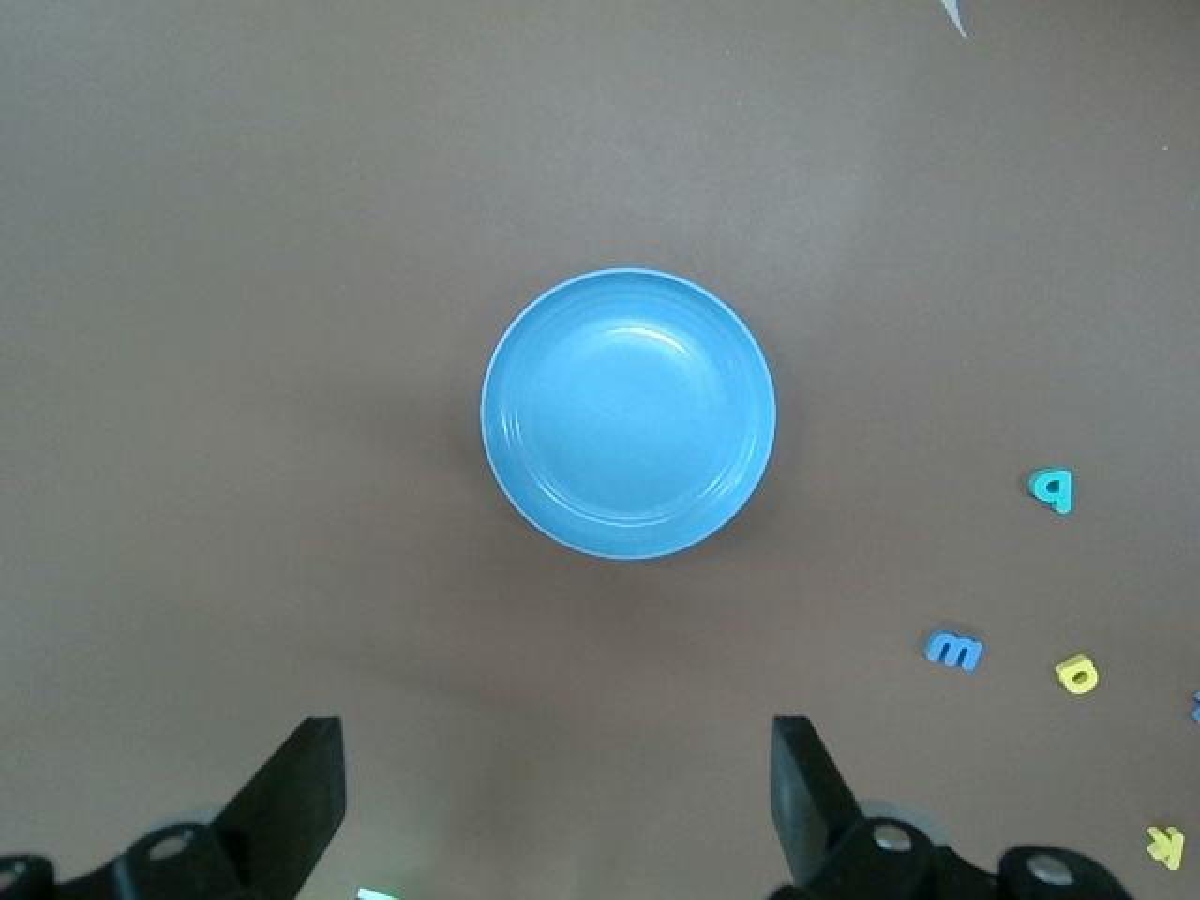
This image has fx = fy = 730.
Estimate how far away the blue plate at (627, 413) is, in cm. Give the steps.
True size ≈ 19.6 cm
Opposite edges: (482, 413), (775, 413)
Apparent size = 775 - 482 = 293 px
Depth = focal length · true size / apparent size = 730 · 19.6 / 293 = 48.8 cm
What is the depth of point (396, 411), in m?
0.519
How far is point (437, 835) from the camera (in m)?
0.595
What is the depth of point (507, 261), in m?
0.493
